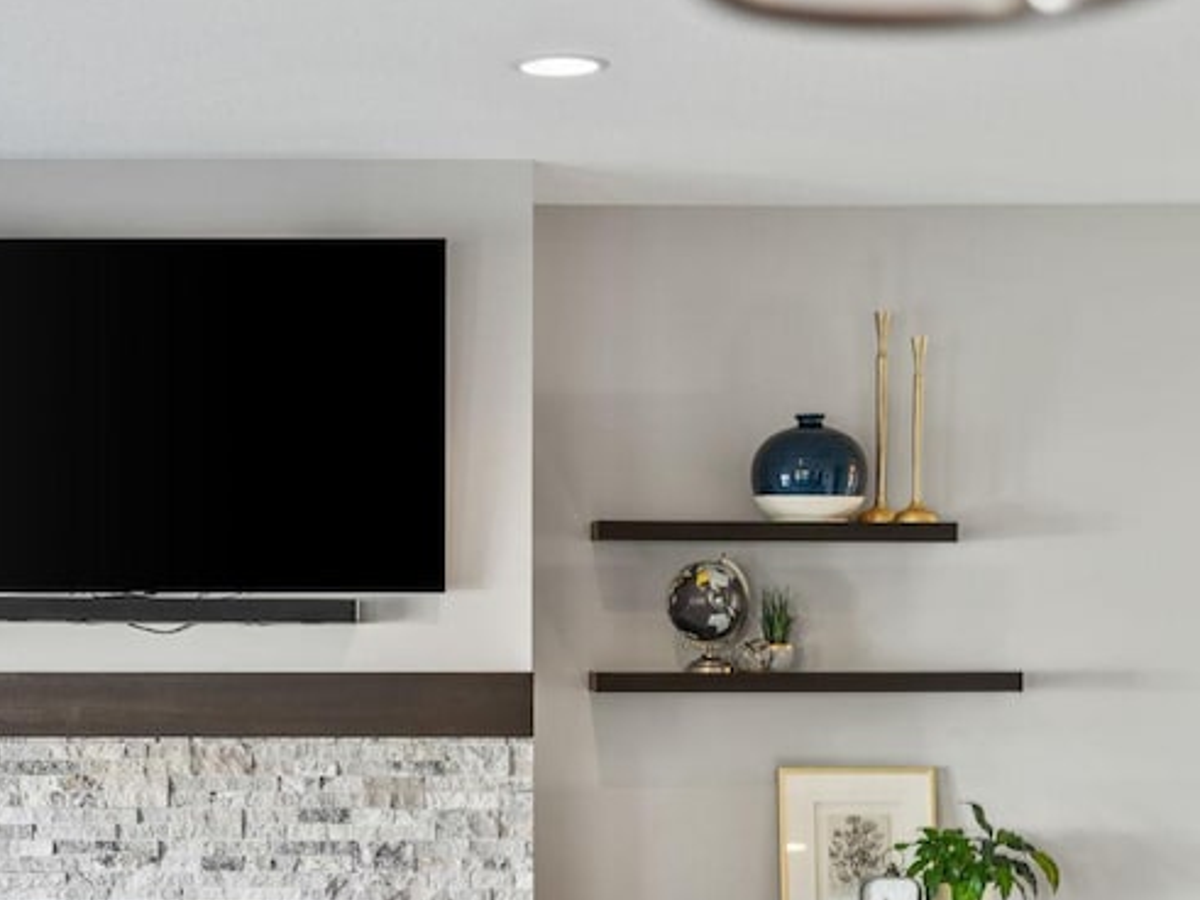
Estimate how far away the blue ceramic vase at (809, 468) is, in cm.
602.3
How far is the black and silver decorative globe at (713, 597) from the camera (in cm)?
611.7
